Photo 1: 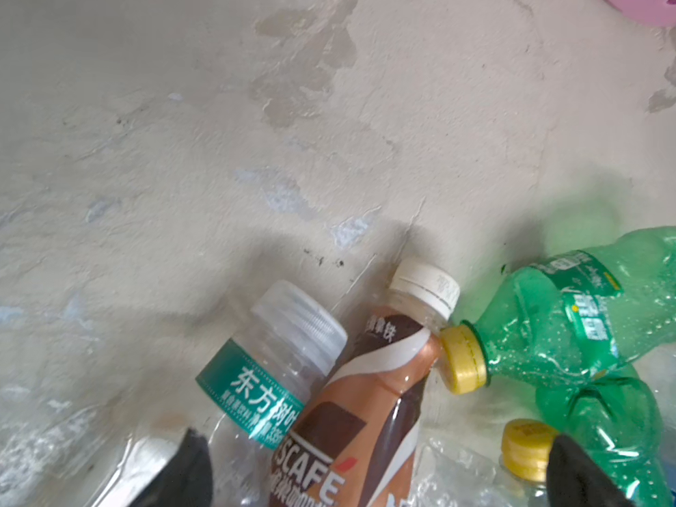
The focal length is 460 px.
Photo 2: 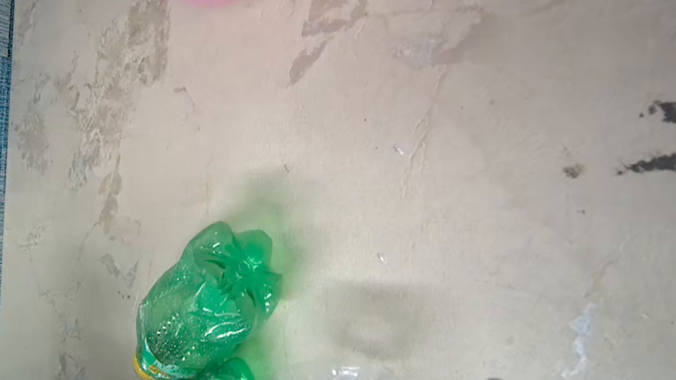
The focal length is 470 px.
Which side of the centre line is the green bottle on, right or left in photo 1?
right
